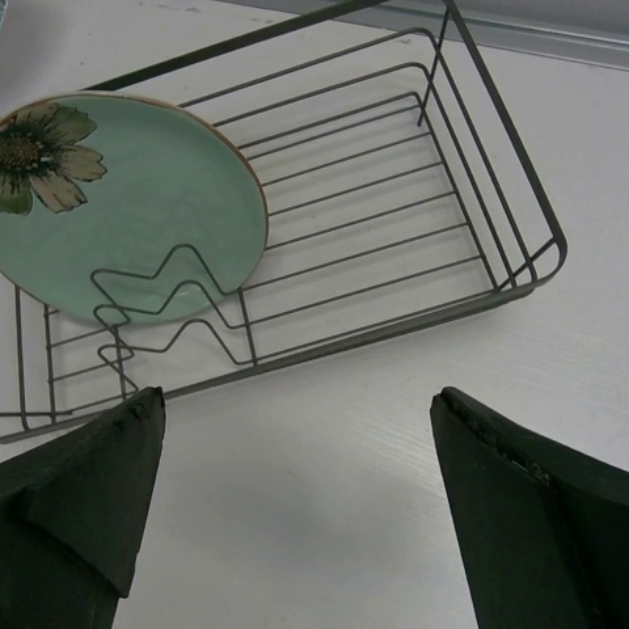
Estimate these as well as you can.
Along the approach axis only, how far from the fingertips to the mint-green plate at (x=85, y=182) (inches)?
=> Roughly 8.1 inches
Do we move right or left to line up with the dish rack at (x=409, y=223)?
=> Right
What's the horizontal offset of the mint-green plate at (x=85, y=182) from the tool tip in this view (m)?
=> 0.138 metres left
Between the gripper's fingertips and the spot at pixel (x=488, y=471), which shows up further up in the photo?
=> The gripper's fingertips
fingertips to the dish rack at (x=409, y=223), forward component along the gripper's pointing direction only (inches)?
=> Roughly 10.2 inches
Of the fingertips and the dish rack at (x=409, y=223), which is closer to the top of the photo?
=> The dish rack at (x=409, y=223)
